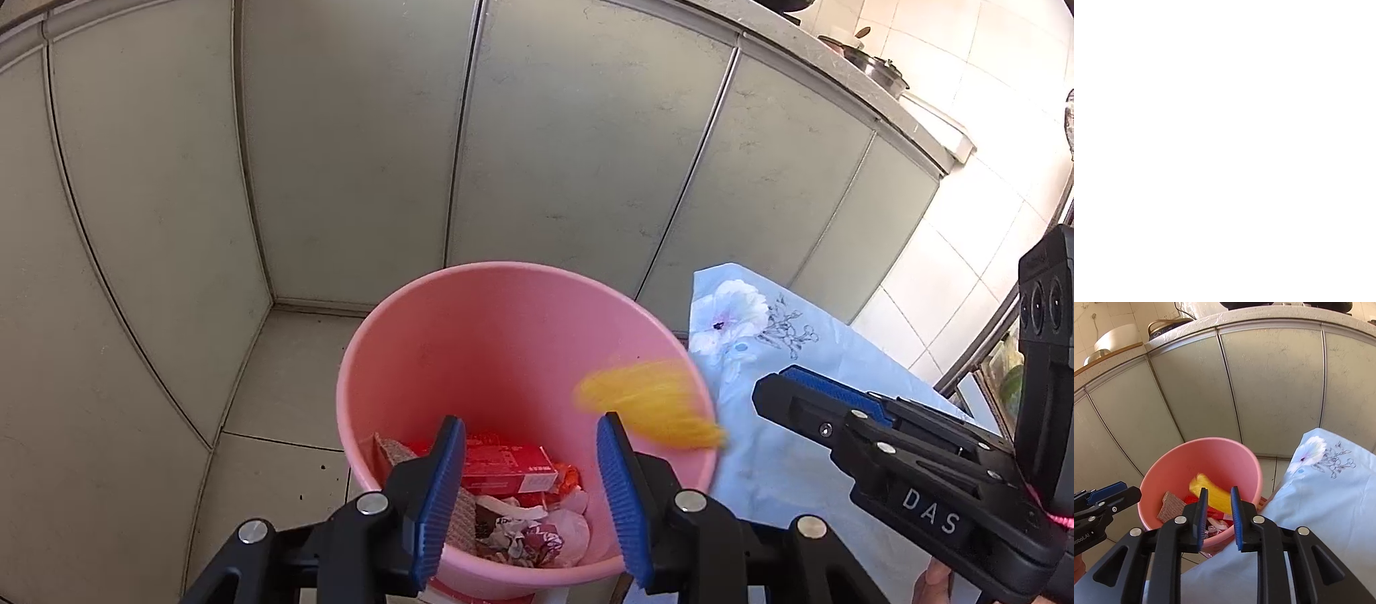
> please estimate depth for the light-blue floral cloth at (1339, 492)
(in cm) No need to be exact.
~17 cm
> Say the depth of pixel (1127, 390). (in cm) No need to be exact.
~50 cm
> Let me know the depth of pixel (1317, 367). (in cm) No need to be exact.
~41 cm
> What's the depth to pixel (1341, 404)? (in cm) No need to be exact.
~46 cm
> Pixel (1296, 461) is how far from the camera? (in cm) No need to be exact.
~26 cm
> Guess how far pixel (1231, 555) is from the lens. (in cm) No need to be exact.
~15 cm
> What is the distance between the camera and pixel (1157, 390)? (in cm) No need to be exact.
~67 cm
